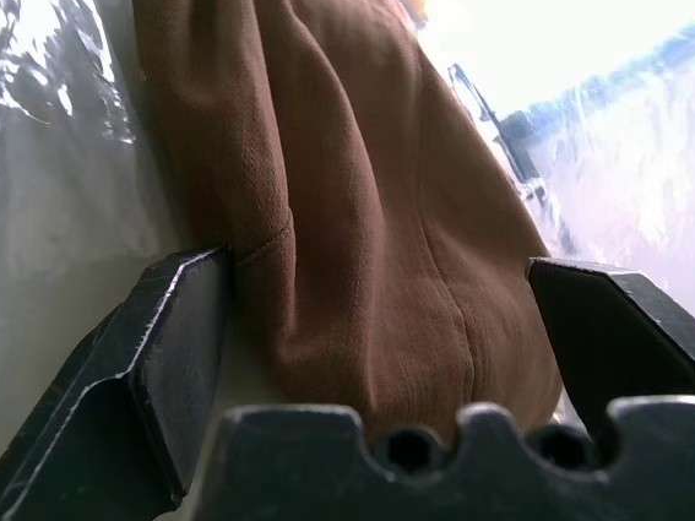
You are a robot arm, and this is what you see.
camera-to-cap @ x=334, y=161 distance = 11 centimetres
Euclidean the cap @ x=334, y=161–pixel x=52, y=31 = 7 centimetres
pixel x=315, y=80 distance from lens = 12 centimetres
camera range to pixel x=346, y=186 = 11 centimetres
pixel x=44, y=175 depth value = 9 centimetres
pixel x=346, y=414 distance from lens = 6 centimetres
Euclidean pixel x=346, y=414–pixel x=346, y=186 = 7 centimetres
true distance pixel x=44, y=175 to pixel x=315, y=80 = 6 centimetres
